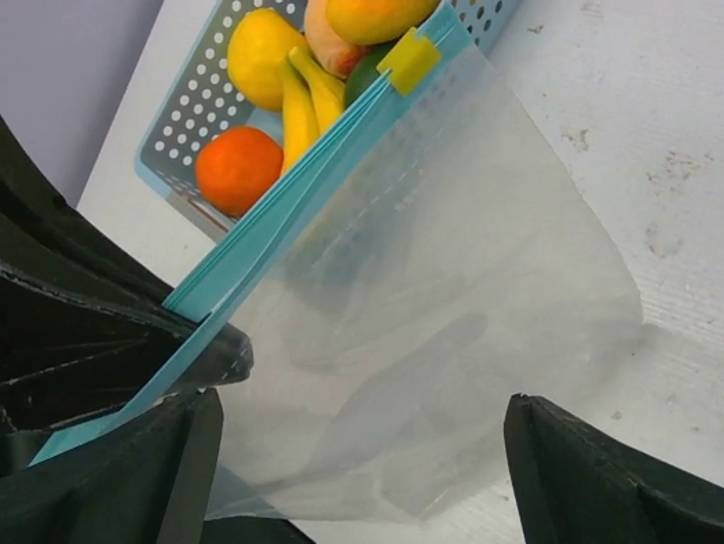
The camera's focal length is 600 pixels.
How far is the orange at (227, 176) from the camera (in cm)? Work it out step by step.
Real size ≈ 7.1 cm
Edges: (205, 199), (268, 136)
Apparent size = sqrt((268 - 205)^2 + (199 - 136)^2) = 89 px
Distance from the camera = focal length * real size / apparent size = 600 * 7.1 / 89 = 47.9 cm
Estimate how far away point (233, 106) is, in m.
0.546
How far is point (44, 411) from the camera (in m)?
0.196
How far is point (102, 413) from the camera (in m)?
0.203
